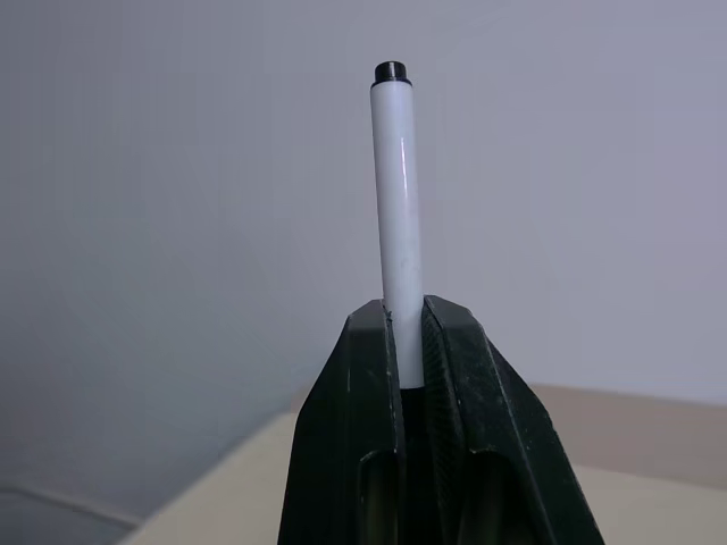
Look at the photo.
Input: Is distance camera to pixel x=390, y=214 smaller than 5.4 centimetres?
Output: No.
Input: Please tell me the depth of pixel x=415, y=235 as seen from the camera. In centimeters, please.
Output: 9.2 centimetres.
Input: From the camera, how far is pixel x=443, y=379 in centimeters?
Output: 6.8 centimetres.
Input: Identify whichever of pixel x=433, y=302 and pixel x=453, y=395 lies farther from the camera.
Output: Pixel x=433, y=302.
